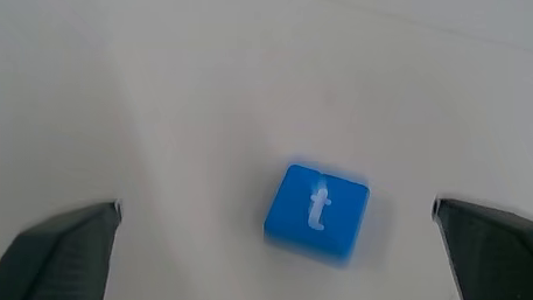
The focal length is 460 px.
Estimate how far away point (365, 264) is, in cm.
16.9
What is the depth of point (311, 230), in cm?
16.6
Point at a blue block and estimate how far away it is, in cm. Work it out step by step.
Position in the image: (317, 208)
Endpoints: (274, 198), (359, 224)
Apparent span = √((359 - 274)² + (224 - 198)²) = 89 px
Real span ≈ 3.2 cm
Distance = focal length · real span / apparent span = 460 · 3.2 / 89 = 16.5 cm
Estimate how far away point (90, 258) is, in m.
0.09
